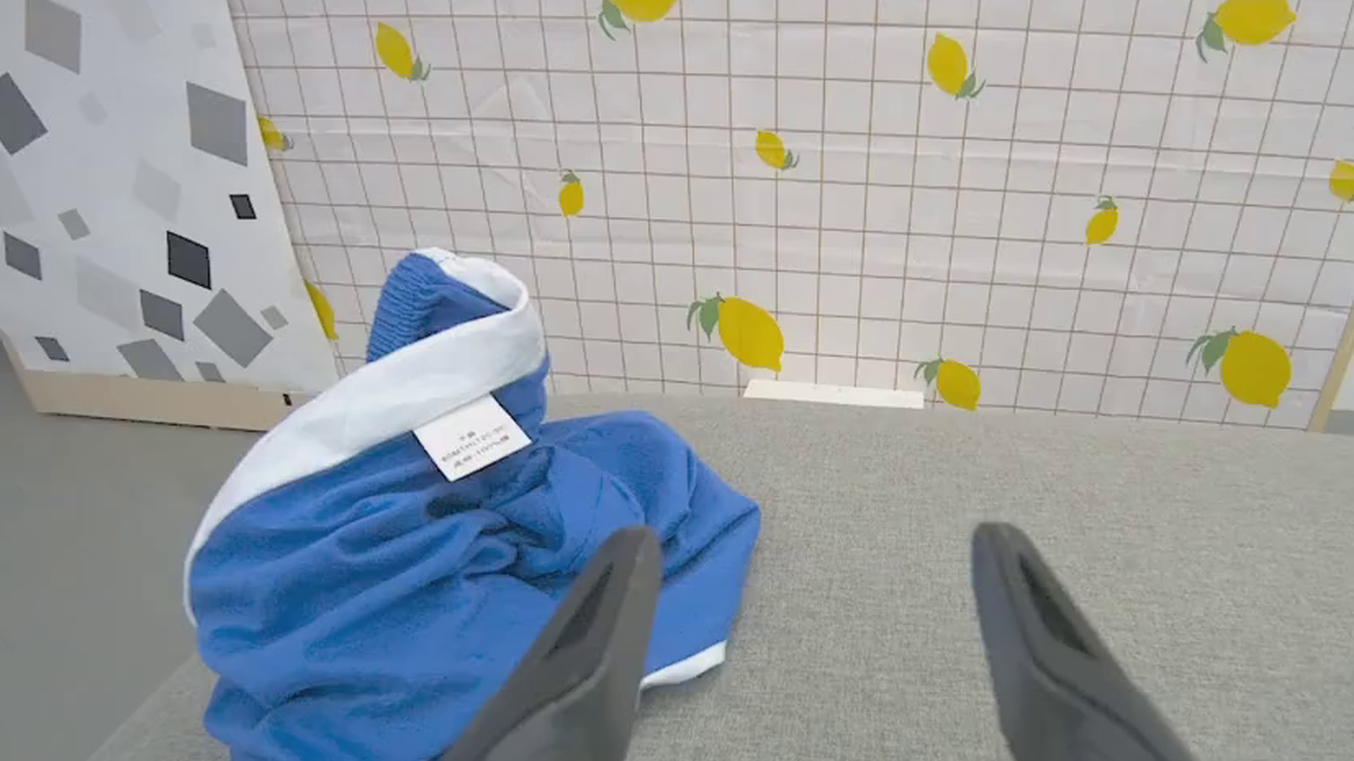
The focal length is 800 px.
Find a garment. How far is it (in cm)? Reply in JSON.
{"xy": [426, 586], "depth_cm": 23.2}
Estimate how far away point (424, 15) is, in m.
0.815
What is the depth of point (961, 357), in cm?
93.6
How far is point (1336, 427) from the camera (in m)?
1.078
